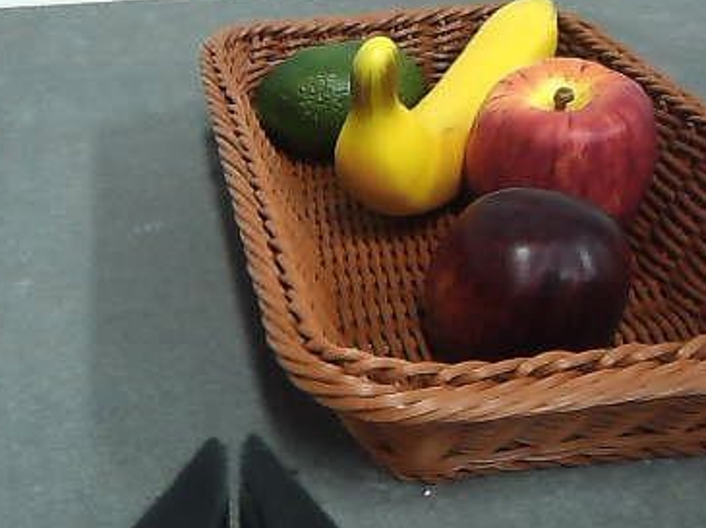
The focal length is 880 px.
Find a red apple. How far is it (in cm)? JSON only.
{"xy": [561, 130], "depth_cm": 32.1}
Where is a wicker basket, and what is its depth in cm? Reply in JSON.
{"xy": [492, 387], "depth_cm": 21.9}
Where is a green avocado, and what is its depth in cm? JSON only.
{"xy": [322, 91], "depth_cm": 41.1}
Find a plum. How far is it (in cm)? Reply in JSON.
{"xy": [530, 273], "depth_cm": 26.4}
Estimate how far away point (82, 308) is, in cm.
35.7
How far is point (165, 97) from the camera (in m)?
0.541
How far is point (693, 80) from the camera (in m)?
0.536
